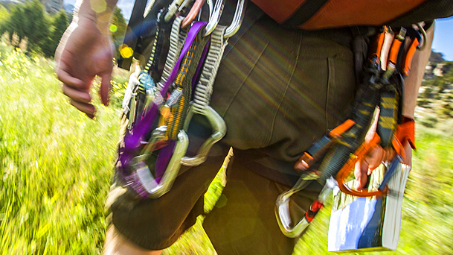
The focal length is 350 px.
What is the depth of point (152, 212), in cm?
42.4
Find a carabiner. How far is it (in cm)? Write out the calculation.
Position in the image: (144, 173)
Endpoints: (140, 195), (181, 130)
Apparent span = √((181 - 140)² + (195 - 130)²) = 77 px
Physical span ≈ 9.3 cm
Distance = focal length × physical span / apparent span = 350 × 9.3 / 77 = 42.3 cm
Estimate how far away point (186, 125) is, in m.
0.412
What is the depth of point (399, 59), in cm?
44.8
